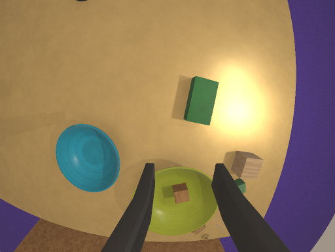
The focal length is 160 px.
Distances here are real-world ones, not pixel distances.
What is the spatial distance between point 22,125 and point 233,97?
55.5 centimetres

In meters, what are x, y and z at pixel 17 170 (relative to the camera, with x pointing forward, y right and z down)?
(0.322, -0.477, 0.140)

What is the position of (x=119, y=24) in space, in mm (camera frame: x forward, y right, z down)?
(285, -106, -225)

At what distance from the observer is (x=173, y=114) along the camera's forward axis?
1.074ft

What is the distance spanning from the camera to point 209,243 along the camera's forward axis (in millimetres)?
676

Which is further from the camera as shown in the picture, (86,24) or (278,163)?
(278,163)

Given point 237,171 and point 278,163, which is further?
point 278,163

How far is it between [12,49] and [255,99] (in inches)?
27.55

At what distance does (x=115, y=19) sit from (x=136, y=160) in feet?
1.063

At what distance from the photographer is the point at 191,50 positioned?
307 mm

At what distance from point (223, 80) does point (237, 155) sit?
0.577ft

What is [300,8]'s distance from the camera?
1.058 metres

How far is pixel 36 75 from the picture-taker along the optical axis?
0.940ft

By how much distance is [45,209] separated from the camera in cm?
34.9

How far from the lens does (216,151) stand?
34.9 cm

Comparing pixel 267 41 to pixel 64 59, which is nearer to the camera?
pixel 64 59

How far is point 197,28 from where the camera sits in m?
0.298

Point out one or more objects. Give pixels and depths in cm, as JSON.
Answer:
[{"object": "bowl", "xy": [183, 213], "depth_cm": 35.8}, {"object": "cube", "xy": [181, 193], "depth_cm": 32.0}, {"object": "nut", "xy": [206, 236], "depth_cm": 38.5}, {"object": "block", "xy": [200, 100], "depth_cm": 29.1}]
